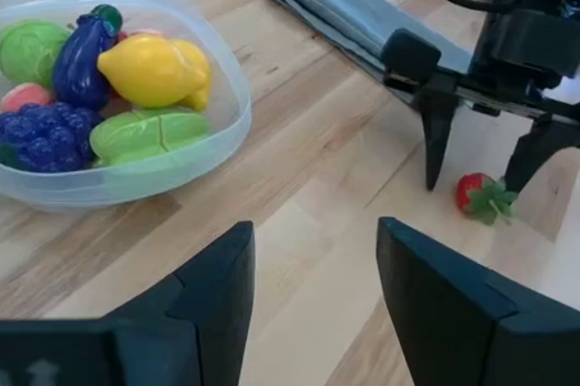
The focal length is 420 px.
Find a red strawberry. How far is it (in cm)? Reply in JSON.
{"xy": [484, 200], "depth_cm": 31.4}
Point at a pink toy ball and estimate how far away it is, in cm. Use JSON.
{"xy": [30, 91], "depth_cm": 24.5}
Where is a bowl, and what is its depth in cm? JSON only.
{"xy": [84, 188], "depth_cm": 20.7}
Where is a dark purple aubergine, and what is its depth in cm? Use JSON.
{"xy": [81, 84], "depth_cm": 24.3}
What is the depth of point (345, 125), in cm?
35.2
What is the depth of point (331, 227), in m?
0.286
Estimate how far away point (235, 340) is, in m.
0.081
